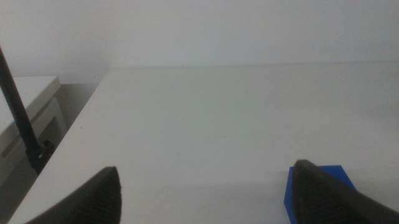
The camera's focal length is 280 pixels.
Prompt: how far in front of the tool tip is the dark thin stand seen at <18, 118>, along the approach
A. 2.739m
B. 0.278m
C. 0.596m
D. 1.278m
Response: B.

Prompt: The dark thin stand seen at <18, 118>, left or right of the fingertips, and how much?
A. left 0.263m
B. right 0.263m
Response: A.

